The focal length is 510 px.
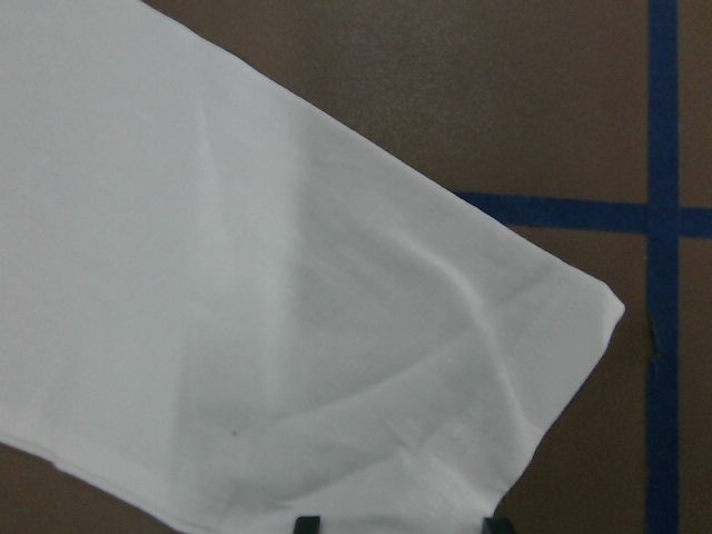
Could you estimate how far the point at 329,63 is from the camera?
0.18 meters

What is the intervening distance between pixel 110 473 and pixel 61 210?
90mm

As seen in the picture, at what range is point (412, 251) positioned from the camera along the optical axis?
17.2 centimetres

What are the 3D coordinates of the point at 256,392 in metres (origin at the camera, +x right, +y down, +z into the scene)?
(-0.033, 0.041, 0.167)

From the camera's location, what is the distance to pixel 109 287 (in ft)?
0.57

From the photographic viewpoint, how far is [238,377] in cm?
16.8

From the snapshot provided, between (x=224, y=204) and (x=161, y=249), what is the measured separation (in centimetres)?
2.6

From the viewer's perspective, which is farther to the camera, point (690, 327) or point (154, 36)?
point (154, 36)

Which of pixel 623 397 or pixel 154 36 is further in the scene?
pixel 154 36

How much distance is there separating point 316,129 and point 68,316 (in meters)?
0.10

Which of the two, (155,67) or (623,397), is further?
(155,67)

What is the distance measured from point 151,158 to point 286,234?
55 mm

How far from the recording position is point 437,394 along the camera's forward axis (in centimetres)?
16.4

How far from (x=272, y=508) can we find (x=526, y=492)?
3.12 inches

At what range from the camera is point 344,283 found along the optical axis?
171 mm

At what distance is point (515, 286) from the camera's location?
16.9 centimetres

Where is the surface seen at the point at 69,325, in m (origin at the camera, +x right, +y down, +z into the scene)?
(-0.097, 0.020, 0.172)

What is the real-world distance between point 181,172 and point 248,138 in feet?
0.09

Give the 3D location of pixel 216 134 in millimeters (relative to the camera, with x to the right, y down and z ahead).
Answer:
(-50, -46, 181)

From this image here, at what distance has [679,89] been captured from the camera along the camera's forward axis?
176 millimetres

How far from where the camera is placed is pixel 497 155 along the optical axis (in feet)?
0.58
